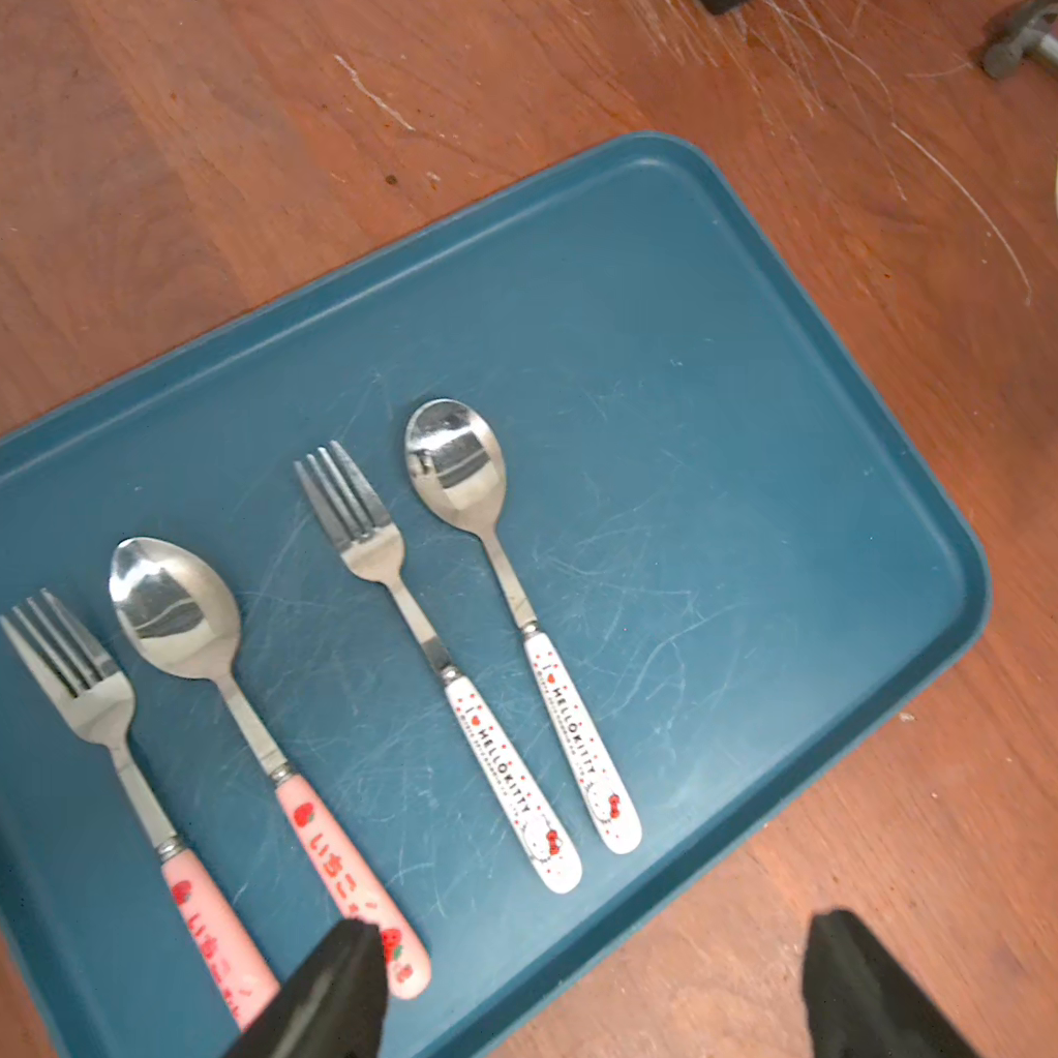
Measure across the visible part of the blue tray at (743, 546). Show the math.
Physical span: about 27.5 cm
Edge pixels: (274, 303), (599, 959)
Apparent span = sqrt((599 - 274)^2 + (959 - 303)^2) = 732 px
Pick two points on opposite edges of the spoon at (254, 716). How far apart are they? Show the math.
Physical span: about 17.0 cm
Edge pixels: (124, 541), (418, 937)
Apparent span = sqrt((418 - 124)^2 + (937 - 541)^2) = 493 px
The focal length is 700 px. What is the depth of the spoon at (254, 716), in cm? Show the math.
Distance = focal length * physical span / apparent span = 700 * 17.0 / 493 = 24.1 cm
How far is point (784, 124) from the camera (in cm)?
36.4
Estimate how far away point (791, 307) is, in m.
0.331
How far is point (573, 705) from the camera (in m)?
0.267
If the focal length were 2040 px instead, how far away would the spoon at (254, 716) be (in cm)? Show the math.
Distance = focal length * physical span / apparent span = 2040 * 17.0 / 493 = 70.3 cm
